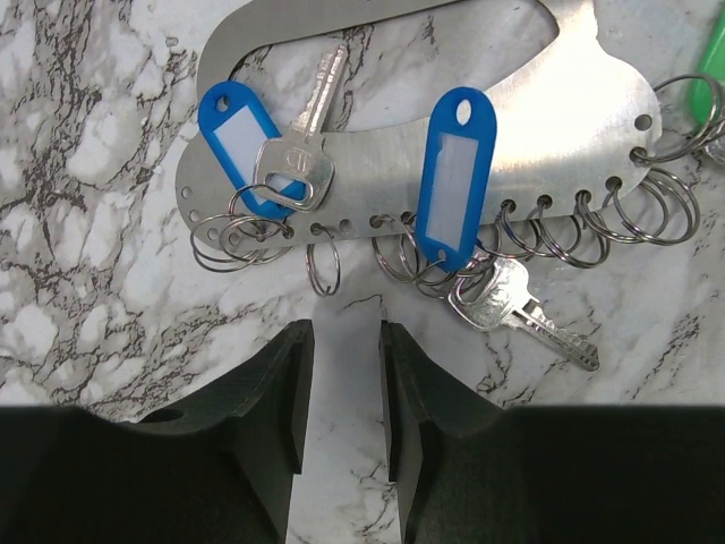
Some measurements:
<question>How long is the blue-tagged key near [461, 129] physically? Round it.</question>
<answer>~2 in.</answer>
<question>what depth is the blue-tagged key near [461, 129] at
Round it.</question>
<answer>~4 in.</answer>
